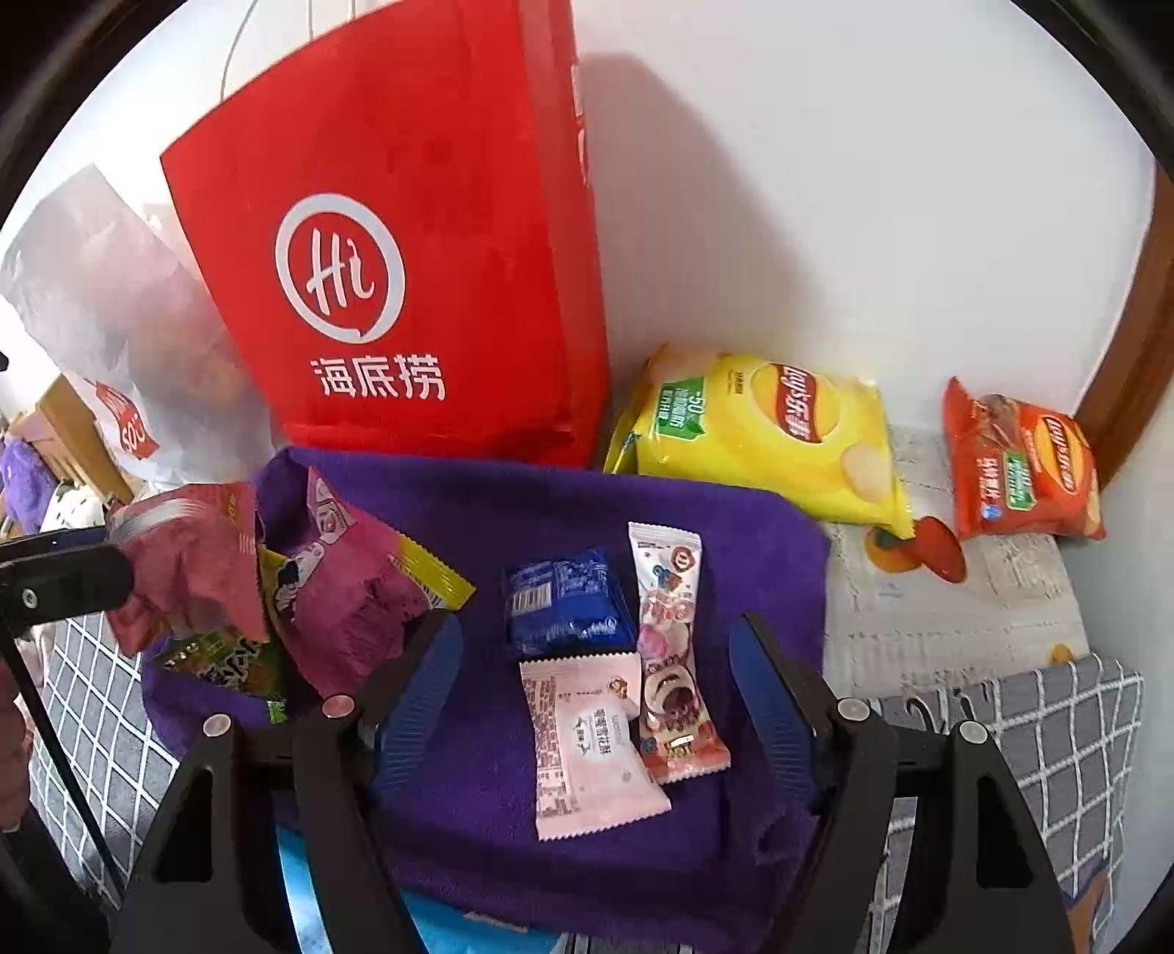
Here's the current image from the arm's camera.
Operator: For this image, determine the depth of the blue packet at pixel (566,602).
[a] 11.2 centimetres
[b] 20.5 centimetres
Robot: [b]
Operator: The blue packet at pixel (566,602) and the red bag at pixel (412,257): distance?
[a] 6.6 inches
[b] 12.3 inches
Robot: [a]
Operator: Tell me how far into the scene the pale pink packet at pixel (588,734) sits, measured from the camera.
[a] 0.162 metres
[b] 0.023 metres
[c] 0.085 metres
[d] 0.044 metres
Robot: [a]
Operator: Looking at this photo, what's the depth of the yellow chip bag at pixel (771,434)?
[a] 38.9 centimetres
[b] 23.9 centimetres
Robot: [b]
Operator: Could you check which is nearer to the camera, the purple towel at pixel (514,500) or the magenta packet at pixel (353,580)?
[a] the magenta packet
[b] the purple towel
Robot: [a]
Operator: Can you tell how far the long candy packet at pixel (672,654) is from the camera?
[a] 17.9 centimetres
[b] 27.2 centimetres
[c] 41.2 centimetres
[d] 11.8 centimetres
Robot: [a]
